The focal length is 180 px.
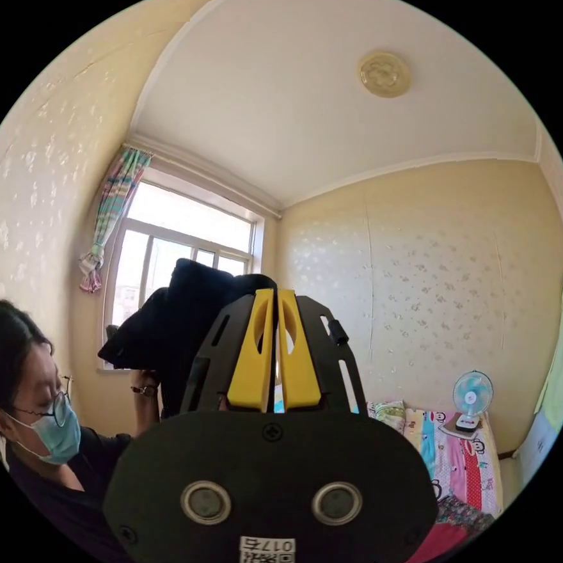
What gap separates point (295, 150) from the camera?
1613 mm

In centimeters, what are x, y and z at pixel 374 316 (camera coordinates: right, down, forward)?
(86.6, 30.9, 152.5)

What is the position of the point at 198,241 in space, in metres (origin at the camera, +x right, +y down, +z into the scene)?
(-0.946, -0.468, 1.891)

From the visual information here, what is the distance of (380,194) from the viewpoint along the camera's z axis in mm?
1628

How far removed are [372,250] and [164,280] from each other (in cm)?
210.4

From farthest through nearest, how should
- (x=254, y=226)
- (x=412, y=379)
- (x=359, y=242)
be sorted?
(x=254, y=226) → (x=359, y=242) → (x=412, y=379)

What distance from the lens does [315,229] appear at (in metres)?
2.14

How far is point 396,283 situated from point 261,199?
77.36 inches

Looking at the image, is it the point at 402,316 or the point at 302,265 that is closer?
the point at 402,316

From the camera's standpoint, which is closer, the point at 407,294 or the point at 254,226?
the point at 407,294

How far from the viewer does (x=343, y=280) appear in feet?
5.90

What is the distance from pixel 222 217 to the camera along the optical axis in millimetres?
2222

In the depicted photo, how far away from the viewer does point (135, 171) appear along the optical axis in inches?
43.96

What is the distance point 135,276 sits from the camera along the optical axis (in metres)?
1.37

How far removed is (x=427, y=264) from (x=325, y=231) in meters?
1.16

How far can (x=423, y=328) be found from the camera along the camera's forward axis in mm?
1211

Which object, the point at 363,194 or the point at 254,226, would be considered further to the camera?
the point at 254,226

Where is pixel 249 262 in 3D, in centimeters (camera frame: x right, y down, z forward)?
(-43.8, -26.0, 241.5)

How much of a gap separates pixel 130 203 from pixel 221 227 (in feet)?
3.72

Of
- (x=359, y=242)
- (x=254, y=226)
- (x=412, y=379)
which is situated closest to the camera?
(x=412, y=379)

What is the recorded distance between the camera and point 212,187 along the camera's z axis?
1845 mm

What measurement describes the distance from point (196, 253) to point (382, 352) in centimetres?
215.8

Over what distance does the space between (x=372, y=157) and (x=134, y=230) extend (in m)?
2.52
